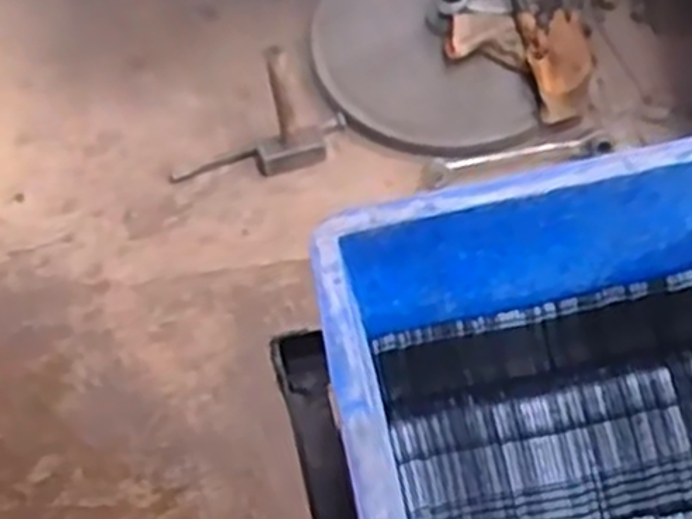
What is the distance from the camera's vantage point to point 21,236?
60.41 inches

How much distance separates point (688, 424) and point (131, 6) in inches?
55.04

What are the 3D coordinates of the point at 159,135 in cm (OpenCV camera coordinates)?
(-28.7, -18.6, 160.6)

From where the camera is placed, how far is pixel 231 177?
5.174 feet

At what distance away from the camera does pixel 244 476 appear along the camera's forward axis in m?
1.261

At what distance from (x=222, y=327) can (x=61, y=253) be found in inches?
10.99

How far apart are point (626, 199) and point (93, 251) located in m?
1.097

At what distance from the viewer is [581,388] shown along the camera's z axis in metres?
0.605

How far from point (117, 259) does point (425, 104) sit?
20.57 inches

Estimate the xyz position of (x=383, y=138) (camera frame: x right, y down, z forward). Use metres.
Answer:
(0.062, -0.183, 1.587)

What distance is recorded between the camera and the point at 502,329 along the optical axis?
25.10 inches

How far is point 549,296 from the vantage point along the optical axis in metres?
0.630

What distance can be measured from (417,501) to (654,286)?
208 millimetres

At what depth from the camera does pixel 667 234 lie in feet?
1.938

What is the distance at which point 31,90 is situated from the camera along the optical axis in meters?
1.693

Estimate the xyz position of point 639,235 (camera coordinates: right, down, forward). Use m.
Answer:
(0.174, -0.013, 0.587)

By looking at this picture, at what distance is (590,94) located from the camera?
1652mm
